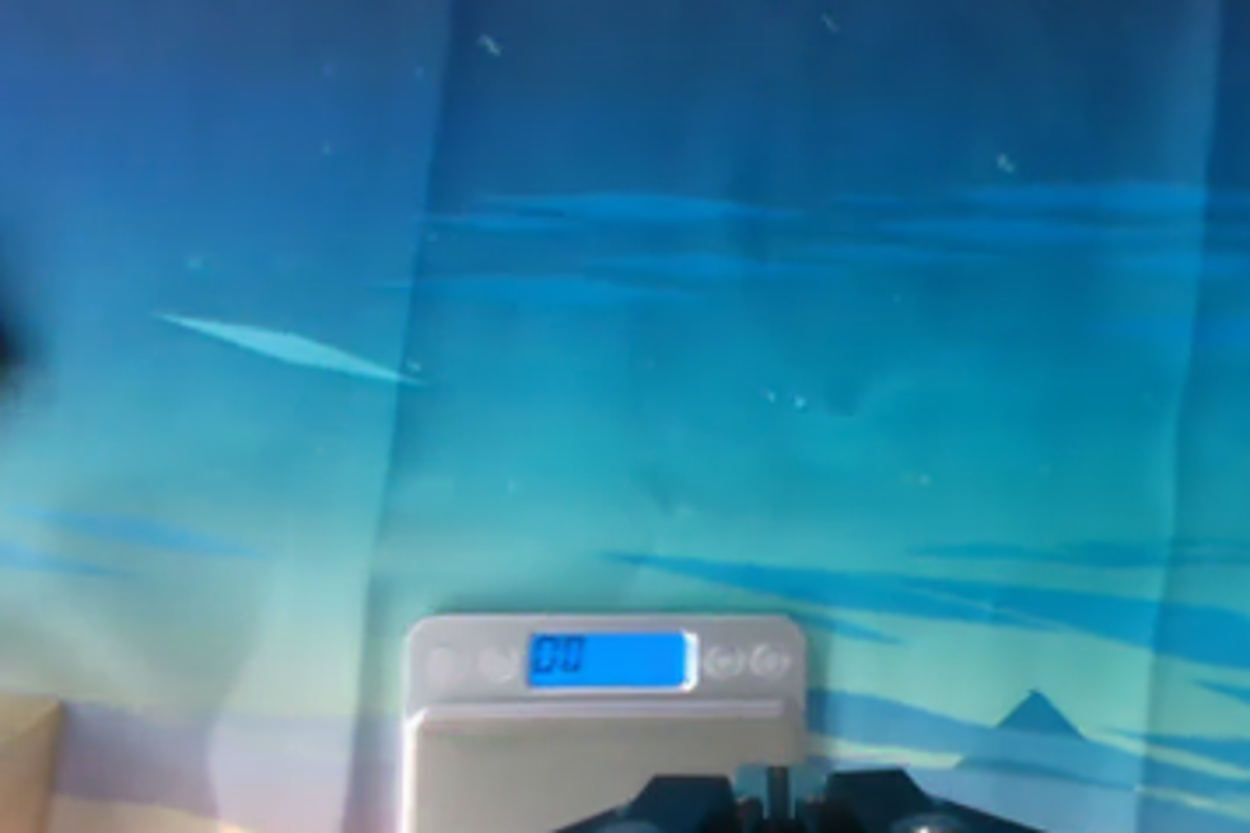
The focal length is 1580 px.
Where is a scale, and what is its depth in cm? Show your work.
Position in the image: (561, 705)
Endpoints: (404, 749), (803, 749)
Size in pixels = 803 - 404 = 399 px
Real size ≈ 10.4 cm
Distance = focal length * real size / size in pixels = 1580 * 10.4 / 399 = 41.2 cm
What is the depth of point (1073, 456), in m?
0.450
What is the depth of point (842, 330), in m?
0.438
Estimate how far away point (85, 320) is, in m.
0.401
